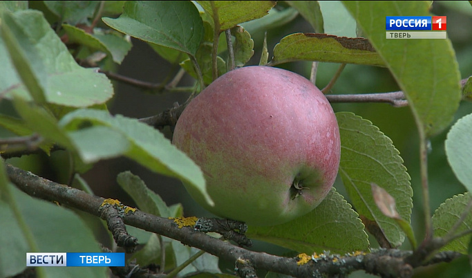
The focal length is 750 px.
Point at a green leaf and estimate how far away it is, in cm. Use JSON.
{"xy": [142, 145], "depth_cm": 25.5}
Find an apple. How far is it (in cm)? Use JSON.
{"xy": [261, 145], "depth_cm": 34.7}
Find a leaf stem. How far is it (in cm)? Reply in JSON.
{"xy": [425, 182], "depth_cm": 29.8}
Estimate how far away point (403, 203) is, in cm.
41.4
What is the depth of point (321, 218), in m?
0.414
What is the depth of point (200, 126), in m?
0.360
